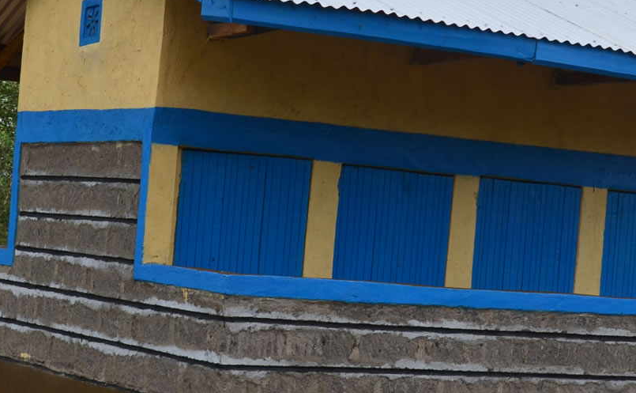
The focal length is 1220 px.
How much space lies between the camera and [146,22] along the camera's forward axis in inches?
346

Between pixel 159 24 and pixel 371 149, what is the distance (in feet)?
6.15

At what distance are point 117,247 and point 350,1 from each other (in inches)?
99.4

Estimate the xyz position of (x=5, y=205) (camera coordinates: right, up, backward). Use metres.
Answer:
(-4.10, -0.12, -16.27)

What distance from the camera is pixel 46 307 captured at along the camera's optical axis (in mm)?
9751

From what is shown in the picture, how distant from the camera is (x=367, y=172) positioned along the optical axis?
9.39m

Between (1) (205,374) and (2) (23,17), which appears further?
(2) (23,17)

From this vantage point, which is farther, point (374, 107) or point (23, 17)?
point (23, 17)

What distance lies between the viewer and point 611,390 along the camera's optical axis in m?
8.38

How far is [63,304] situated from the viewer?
31.1 feet

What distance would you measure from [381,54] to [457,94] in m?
0.76

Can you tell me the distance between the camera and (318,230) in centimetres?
922

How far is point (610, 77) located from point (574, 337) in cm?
241

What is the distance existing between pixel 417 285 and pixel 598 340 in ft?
4.77

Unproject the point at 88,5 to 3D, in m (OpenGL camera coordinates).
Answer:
(-1.80, 1.50, -9.73)

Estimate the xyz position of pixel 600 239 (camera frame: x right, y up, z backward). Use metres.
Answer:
(2.44, -0.37, -10.45)

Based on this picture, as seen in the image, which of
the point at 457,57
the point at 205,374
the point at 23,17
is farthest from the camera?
the point at 23,17

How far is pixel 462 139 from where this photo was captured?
970 centimetres

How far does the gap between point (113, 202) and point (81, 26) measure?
1.67 metres

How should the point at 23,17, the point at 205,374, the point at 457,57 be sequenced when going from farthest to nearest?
the point at 23,17
the point at 457,57
the point at 205,374

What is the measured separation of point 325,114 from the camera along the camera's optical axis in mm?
9126

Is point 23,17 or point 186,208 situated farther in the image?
point 23,17

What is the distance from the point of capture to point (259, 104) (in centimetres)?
885
